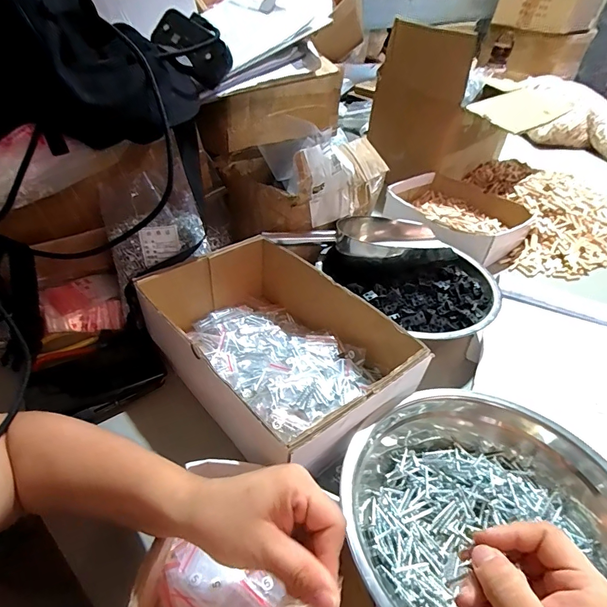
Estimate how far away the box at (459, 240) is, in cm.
74.6
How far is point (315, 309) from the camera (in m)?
0.414
